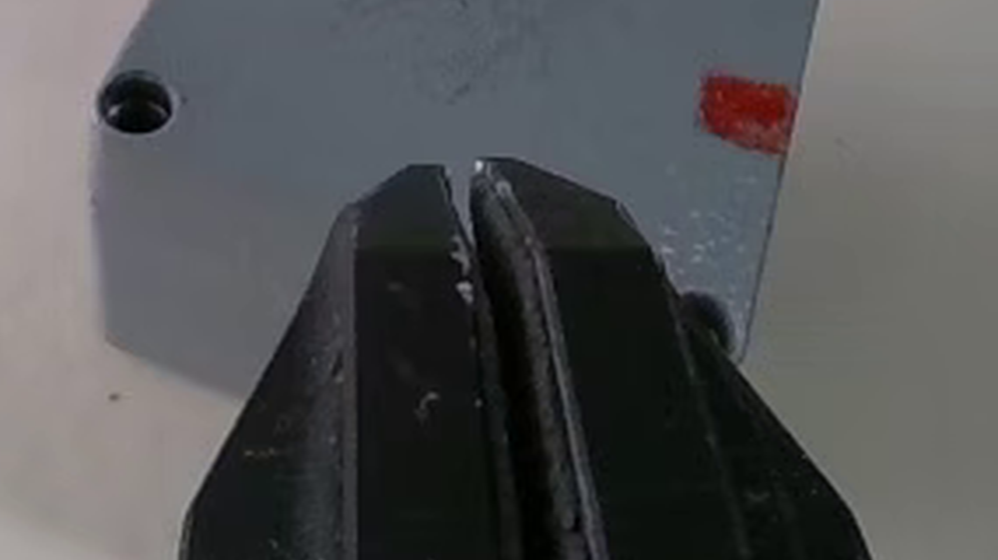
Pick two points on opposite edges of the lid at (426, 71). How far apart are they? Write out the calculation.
Real span ≈ 7.1 cm
Edges: (145, 14), (786, 146)
Span in pixels = √((786 − 145)² + (146 − 14)²) = 654 px
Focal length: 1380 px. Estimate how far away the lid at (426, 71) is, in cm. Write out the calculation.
Depth = focal length × real span / span in pixels = 1380 × 7.1 / 654 = 15.0 cm
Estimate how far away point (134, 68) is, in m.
0.14
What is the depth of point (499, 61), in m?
0.15
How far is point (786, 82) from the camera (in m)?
0.15
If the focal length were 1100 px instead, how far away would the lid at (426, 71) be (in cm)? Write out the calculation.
Depth = focal length × real span / span in pixels = 1100 × 7.1 / 654 = 11.9 cm
